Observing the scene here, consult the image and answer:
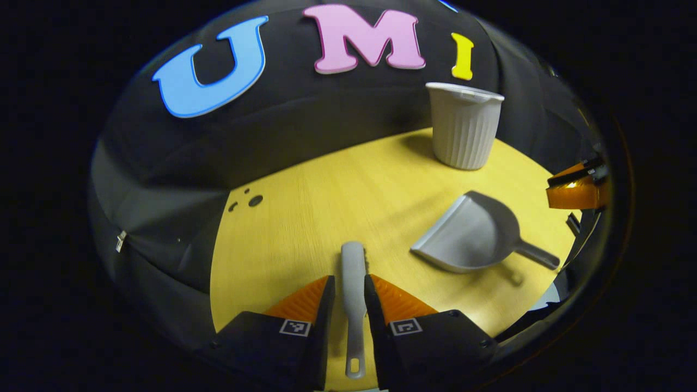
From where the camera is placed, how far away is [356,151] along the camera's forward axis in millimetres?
579

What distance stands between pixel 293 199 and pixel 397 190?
0.886 ft

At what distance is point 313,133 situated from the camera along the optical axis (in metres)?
0.48

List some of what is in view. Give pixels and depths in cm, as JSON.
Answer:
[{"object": "grey plastic broom", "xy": [354, 277], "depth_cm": 22.1}]

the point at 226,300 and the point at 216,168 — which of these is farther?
the point at 216,168

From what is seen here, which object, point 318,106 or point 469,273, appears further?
point 318,106

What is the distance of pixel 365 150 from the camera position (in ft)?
1.88

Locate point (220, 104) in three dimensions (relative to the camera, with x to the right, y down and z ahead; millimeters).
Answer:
(-330, -275, 293)

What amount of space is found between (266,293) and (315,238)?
6.69 inches

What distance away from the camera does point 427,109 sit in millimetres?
522

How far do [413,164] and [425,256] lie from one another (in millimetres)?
319

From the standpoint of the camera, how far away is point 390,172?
0.47 meters

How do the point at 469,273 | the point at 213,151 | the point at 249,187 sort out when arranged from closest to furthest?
1. the point at 469,273
2. the point at 213,151
3. the point at 249,187

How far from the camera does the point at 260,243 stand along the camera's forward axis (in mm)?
359

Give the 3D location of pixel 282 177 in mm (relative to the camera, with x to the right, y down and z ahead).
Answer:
(-216, -78, 540)

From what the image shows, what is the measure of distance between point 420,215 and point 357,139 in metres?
0.36

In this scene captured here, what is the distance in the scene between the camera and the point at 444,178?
41.5 centimetres

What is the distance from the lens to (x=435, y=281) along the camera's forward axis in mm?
239
